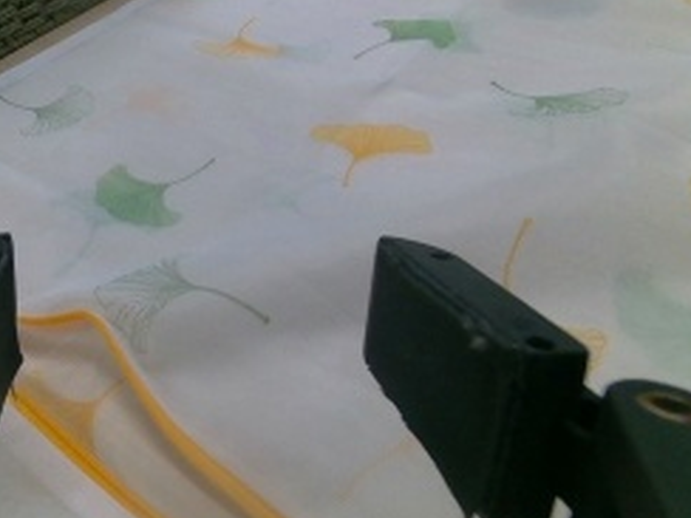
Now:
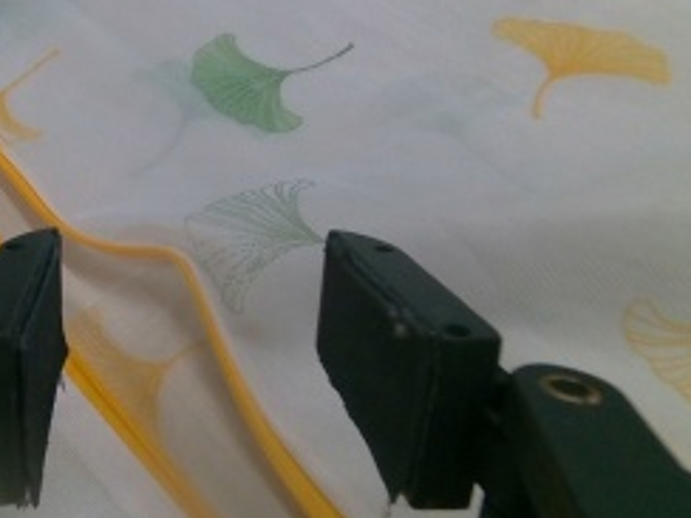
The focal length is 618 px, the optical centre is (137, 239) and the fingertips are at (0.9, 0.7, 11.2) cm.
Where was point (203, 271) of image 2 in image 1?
[114, 325]
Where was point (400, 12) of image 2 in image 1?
[245, 132]
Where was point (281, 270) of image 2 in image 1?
[169, 314]
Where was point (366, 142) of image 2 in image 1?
[229, 222]
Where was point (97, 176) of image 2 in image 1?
[29, 277]
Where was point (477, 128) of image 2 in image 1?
[306, 200]
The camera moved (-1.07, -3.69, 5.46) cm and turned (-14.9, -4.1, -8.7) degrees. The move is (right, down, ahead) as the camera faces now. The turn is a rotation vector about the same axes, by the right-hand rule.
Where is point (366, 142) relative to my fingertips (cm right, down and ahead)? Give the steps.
In image 1: (229, 222)
Lens distortion: small
Without the rotation = (229, 222) rotated by (14.9, 4.1, 8.7) degrees = (294, 74)
Shift in x = 294 - 366 = -72 px
Pixels from centre = 294 - 137 = 157 px
Depth = (focal length · move right - pixels from centre · move ahead) / shift = (618 · (-1.07) - 157 · 5.46) / (-72) = (-661.26 - 857.22) / (-72) = -1518.48 / (-72) = 21.1 cm
Right of the camera = (x - centre x) · depth / focal length = (366 - 137) · 21.1 / 618 = 7.8 cm
Down from the camera = (y - centre y) · depth / focal length = (142 - 239) · 21.1 / 618 = -3.3 cm
From the fingertips = (right, down, depth) - fingertips = (7.8, -3.3, 21.1) - (0.9, 0.7, 11.2) = (6.9, -4.0, 9.9) cm
Would closing now pinch that exact spot? no
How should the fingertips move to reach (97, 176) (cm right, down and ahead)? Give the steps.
In image 1: (29, 277)
Lens distortion: small
Without the rotation = (29, 277) rotated by (14.9, 4.1, 8.7) degrees = (80, 102)
Shift in y = 102 - 176 = -74 px
Pixels from centre = 102 - 239 = -137 px
Depth = (focal length · move down - pixels from centre · move ahead) / shift = (618 · (-3.69) - (-137) · 5.46) / (-74) = (-2280.42 - (-748.02)) / (-74) = -1532.4 / (-74) = 20.7 cm
Right of the camera = (x - centre x) · depth / focal length = (97 - 137) · 20.7 / 618 = -1.3 cm
Down from the camera = (y - centre y) · depth / focal length = (176 - 239) · 20.7 / 618 = -2.1 cm
From the fingertips = (right, down, depth) - fingertips = (-1.3, -2.1, 20.7) - (0.9, 0.7, 11.2) = (-2.2, -2.8, 9.5) cm
Would closing now pinch that exact spot? no
